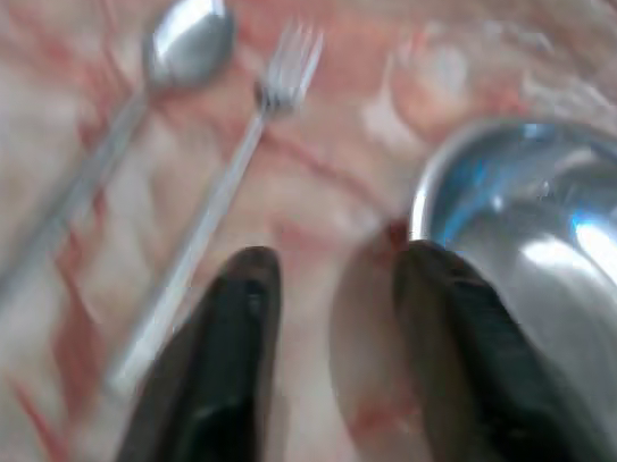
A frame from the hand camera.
Quick one: the point at column 98, row 248 nearer the lens than the point at column 178, row 97? Yes or no?
Yes.
i need the depth for the fork located at column 221, row 199
[centimetres] Just the number.
18.8
Find the distance between the point at column 281, row 57 and the camera. [centimetres] Just the number.
24.4
the depth at the point at column 614, row 213, in centimetres? Just the number.
19.8
